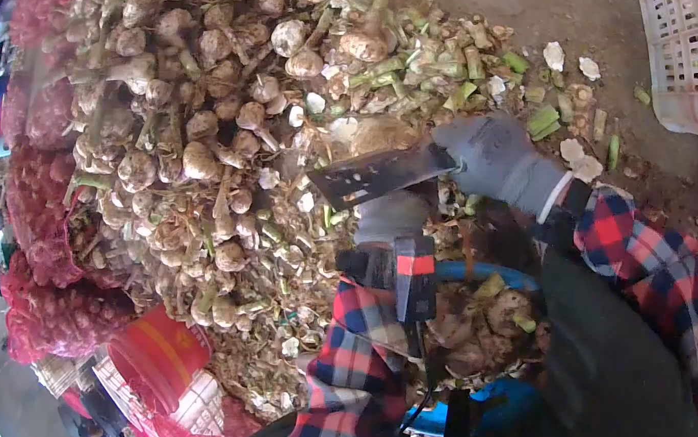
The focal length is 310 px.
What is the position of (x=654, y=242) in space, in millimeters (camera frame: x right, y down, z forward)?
(244, 16, 163)

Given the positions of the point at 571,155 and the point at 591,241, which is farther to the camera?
the point at 571,155

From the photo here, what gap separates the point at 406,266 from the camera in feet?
0.765

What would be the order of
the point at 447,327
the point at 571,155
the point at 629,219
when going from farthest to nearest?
the point at 571,155 → the point at 447,327 → the point at 629,219

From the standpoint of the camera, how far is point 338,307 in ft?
0.902

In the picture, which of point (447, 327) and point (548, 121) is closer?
point (447, 327)

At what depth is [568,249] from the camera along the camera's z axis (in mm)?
246

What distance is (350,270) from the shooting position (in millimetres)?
279

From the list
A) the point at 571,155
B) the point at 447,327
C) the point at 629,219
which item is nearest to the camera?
the point at 629,219

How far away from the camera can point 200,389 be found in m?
0.834

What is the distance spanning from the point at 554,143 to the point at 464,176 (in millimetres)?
207

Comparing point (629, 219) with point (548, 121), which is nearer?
point (629, 219)

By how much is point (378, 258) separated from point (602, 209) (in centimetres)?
20.2

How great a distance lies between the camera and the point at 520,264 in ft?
1.402

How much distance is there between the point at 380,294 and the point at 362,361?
0.061 meters

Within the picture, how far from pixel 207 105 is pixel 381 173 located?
352 millimetres

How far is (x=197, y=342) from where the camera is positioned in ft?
2.432

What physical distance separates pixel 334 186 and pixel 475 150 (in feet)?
0.397

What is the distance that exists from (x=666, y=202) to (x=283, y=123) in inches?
25.77

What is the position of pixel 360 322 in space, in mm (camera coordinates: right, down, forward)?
(7, 87, 253)

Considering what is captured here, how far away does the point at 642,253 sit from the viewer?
17.1 cm

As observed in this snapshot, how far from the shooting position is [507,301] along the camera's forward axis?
1.080 feet

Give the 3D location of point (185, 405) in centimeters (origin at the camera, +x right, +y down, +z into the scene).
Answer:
(-54.4, 54.7, 74.8)
